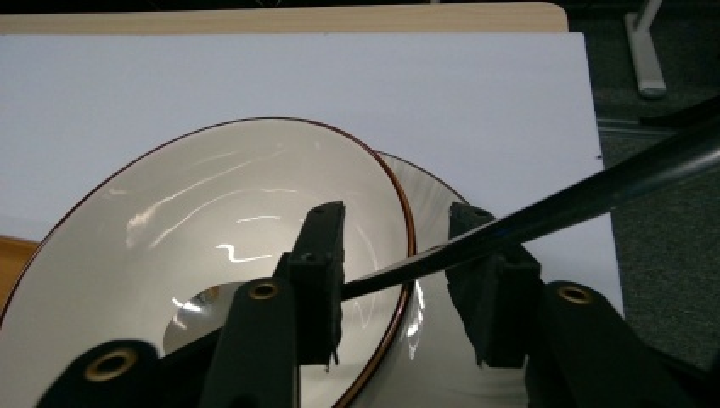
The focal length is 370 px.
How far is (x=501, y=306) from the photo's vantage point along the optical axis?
0.072 metres

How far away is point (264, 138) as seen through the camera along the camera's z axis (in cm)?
13.7

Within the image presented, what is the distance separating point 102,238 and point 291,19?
34.3 centimetres

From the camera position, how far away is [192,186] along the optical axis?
140 millimetres

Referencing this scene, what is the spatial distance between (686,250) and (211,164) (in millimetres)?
1093

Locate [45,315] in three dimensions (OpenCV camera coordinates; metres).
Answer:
(-0.090, 0.032, 0.105)

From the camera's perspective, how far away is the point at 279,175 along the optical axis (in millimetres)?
141

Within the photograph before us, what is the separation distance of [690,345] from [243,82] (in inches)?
37.56

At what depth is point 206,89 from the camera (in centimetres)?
29.2

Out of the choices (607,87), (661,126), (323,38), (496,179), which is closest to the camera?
(496,179)

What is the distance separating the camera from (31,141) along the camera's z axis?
285 millimetres

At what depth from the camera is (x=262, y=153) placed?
0.456 feet

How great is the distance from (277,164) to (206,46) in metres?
0.262

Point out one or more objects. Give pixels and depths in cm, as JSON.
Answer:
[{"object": "bowl", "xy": [211, 230], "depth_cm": 14.9}, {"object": "dark slender handle", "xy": [544, 218], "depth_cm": 5.3}, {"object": "spoon", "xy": [191, 320], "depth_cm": 14.6}]

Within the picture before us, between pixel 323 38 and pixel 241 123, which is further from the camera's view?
pixel 323 38

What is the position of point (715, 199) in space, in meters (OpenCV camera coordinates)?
(0.894, -0.010, 0.921)

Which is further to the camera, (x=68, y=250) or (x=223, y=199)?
(x=223, y=199)

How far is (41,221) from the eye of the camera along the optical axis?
0.227 metres
